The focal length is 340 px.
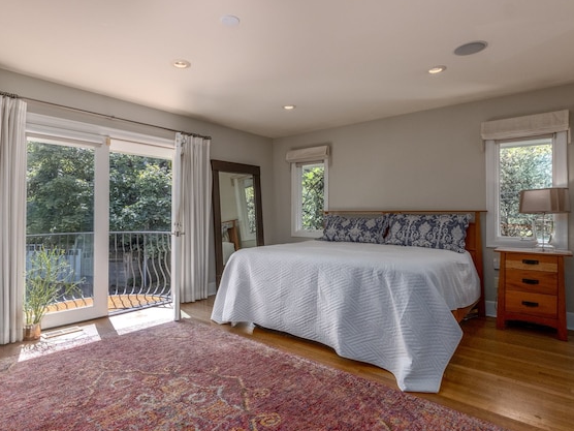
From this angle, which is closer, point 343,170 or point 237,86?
point 237,86

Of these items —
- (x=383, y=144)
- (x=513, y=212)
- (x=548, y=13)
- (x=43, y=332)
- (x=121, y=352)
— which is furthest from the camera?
(x=383, y=144)

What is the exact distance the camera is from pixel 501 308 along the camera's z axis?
3.25 m

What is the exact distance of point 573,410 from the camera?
187 centimetres

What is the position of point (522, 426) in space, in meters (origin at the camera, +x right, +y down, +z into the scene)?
(1.18, 1.05, 1.73)

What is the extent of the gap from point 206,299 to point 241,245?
94 centimetres

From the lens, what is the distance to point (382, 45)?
2518mm

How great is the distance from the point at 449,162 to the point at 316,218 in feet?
6.59

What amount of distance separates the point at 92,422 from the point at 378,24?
9.32ft

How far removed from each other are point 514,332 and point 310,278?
200 cm

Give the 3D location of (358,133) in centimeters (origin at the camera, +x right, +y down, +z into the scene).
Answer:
(99, -113, 469)

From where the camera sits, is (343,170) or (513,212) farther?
(343,170)

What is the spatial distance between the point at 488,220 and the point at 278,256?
2.37 meters

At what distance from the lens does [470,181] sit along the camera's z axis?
12.5ft

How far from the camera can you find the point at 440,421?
176 cm

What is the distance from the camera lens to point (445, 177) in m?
3.99

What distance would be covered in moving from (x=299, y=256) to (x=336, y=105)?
1.99m

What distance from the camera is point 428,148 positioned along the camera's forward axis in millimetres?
4100

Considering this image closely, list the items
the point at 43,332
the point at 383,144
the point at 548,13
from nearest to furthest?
the point at 548,13
the point at 43,332
the point at 383,144

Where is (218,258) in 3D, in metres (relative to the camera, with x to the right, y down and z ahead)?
(-0.93, 0.59, 4.58)

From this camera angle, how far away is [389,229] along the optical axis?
4108 millimetres

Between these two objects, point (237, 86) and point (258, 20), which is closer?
point (258, 20)

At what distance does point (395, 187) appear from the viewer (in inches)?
172
